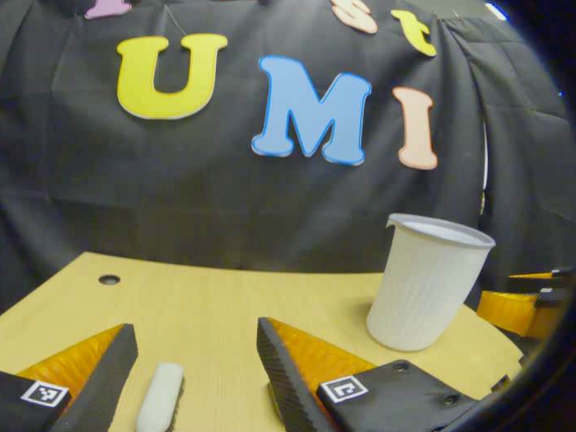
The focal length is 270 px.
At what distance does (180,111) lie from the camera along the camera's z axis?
1.584 ft

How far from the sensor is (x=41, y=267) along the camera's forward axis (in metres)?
0.455

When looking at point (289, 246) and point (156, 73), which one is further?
point (289, 246)

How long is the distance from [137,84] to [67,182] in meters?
0.311

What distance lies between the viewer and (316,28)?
0.519m

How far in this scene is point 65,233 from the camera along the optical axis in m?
0.463

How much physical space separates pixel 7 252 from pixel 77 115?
1.644 ft

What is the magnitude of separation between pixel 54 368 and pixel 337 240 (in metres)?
0.640

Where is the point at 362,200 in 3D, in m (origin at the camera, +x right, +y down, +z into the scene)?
(0.194, -0.041, 0.656)

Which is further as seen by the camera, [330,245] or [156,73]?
[330,245]

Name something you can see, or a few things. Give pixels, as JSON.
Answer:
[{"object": "desktop", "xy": [194, 302]}]

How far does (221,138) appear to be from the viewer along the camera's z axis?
0.524 m

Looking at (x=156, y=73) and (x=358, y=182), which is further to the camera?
(x=358, y=182)

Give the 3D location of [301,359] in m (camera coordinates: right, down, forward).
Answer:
(0.011, 0.068, 0.098)

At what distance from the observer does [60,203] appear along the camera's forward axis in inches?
17.48

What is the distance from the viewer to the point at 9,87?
31.0 centimetres

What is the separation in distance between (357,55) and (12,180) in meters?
0.985

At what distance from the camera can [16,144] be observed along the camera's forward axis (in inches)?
14.40
